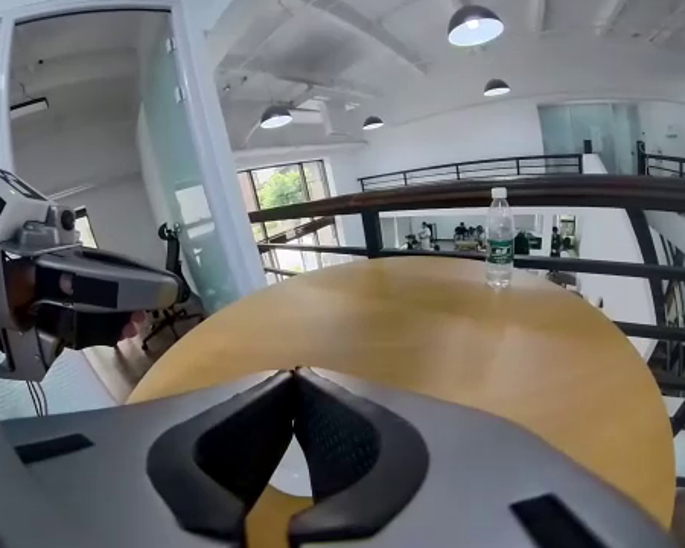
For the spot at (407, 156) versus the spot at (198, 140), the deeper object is the spot at (407, 156).
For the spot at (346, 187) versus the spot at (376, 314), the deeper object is the spot at (346, 187).
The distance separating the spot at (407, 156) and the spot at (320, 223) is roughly three hundred thirty-six centimetres.
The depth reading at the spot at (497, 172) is five hundred forty-two centimetres.
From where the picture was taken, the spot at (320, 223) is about six hundred forty-four centimetres away.
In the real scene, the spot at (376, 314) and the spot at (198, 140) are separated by one hundred twenty-four centimetres, point to point.
